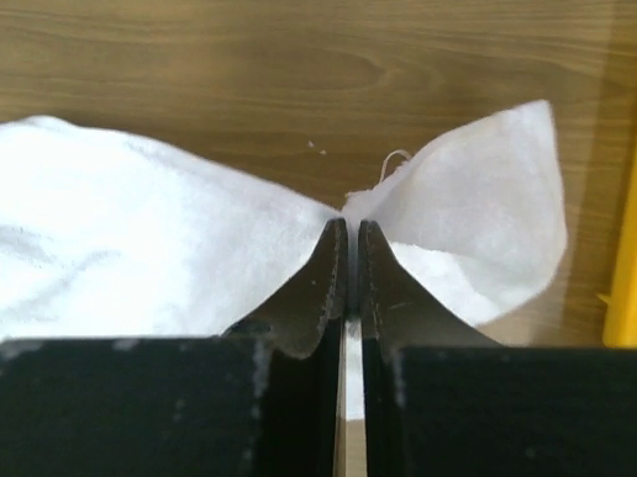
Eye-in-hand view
Which object lies further away from the lens, the surface at column 126, row 84 or the surface at column 635, row 259? -> surface at column 126, row 84
Kindly provide the distance between the surface at column 320, row 97 and the surface at column 158, row 282. Use centimeters. Round it. Just the number. -> 17
In this photo, does the surface at column 606, row 111 lie less than 42 cm from the point the shot was taken from? (yes/no) -> yes
How much distance separates the camera from the surface at column 320, row 97 in centimeters? Round it. Just the number. -> 36
Tell me the distance from the camera to the surface at column 158, row 282. Use centimeters. Round it. Just the number. -> 32
Give me the depth of the surface at column 161, row 266. Use centimeters. Round it. Just the number. -> 32
